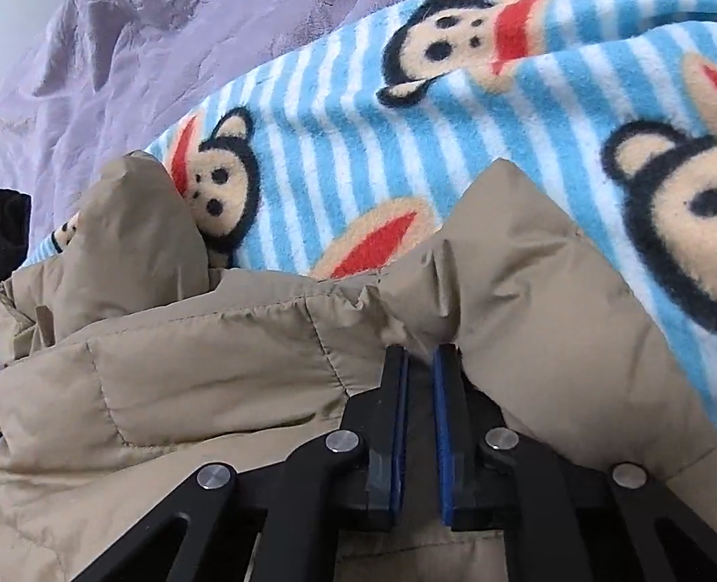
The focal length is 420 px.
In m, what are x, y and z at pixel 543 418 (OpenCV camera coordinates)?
(0.039, 0.028, 0.080)

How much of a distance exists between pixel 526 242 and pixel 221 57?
0.249 metres

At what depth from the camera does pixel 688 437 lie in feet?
0.217

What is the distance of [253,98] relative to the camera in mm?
178

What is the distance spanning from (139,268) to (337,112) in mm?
103

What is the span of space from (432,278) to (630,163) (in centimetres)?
6.5

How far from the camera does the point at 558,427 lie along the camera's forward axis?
7.8 cm

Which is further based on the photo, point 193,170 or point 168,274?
point 193,170

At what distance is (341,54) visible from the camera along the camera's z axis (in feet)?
0.527

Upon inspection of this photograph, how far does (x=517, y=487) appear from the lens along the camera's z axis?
0.062 metres

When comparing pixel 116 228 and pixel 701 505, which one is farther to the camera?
pixel 116 228

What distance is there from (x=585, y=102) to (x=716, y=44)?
0.048 m

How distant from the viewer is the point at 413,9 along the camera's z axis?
14.8cm

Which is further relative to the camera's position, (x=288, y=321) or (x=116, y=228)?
(x=116, y=228)

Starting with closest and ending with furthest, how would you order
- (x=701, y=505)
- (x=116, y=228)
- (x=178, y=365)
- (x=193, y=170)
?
(x=701, y=505) → (x=178, y=365) → (x=116, y=228) → (x=193, y=170)

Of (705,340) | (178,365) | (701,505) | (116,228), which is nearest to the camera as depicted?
(701,505)

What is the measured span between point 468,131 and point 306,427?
105 millimetres

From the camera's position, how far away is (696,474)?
6.2 centimetres

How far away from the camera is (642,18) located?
85 mm

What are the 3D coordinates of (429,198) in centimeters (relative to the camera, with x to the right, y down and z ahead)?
(2.3, -3.0, 13.1)

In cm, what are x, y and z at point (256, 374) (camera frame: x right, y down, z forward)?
(-3.1, 2.5, 12.2)

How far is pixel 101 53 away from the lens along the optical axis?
338 mm
